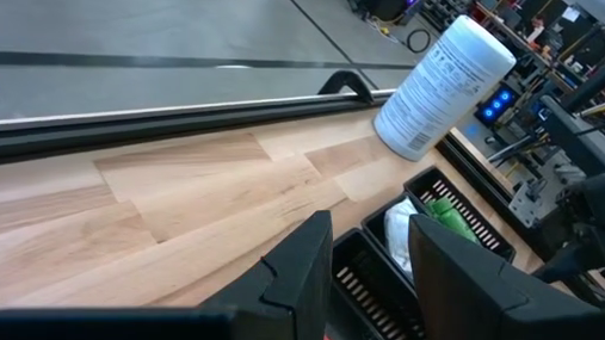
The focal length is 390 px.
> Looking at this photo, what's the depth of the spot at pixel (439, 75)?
0.54 m
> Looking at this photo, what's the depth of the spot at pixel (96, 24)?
2.04 m
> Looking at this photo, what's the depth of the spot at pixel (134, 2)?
2.36 m
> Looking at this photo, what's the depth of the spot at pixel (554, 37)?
4.36 m
